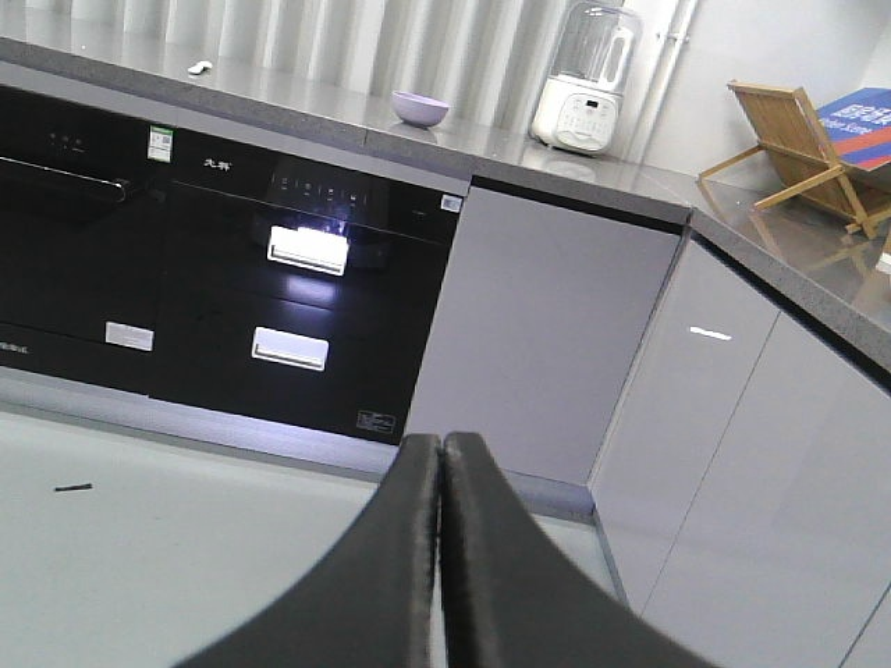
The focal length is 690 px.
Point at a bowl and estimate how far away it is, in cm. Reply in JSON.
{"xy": [419, 110], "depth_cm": 153.3}
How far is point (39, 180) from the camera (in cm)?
141.9
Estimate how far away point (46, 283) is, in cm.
151.5
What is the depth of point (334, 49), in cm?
196.3
